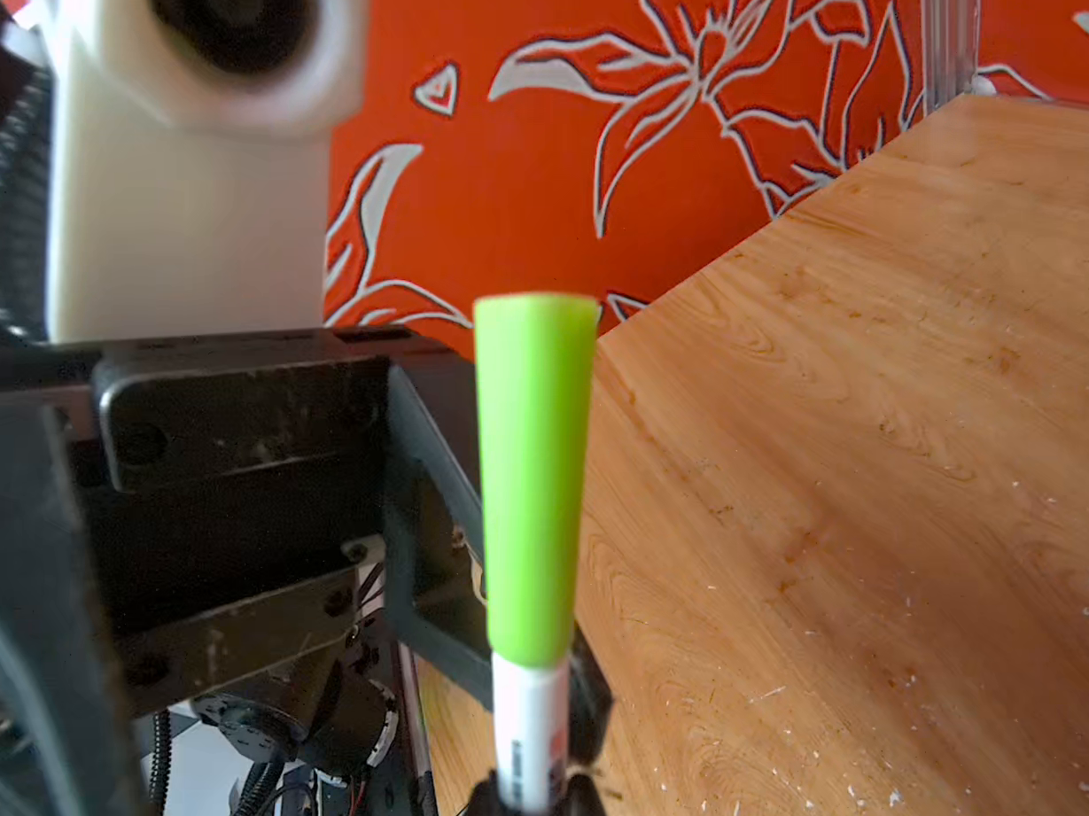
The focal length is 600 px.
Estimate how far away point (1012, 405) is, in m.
0.378
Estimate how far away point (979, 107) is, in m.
0.584
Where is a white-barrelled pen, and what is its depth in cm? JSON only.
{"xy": [531, 747], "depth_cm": 7.8}
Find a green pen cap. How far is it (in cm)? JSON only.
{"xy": [535, 480], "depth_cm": 6.1}
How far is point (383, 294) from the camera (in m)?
0.596
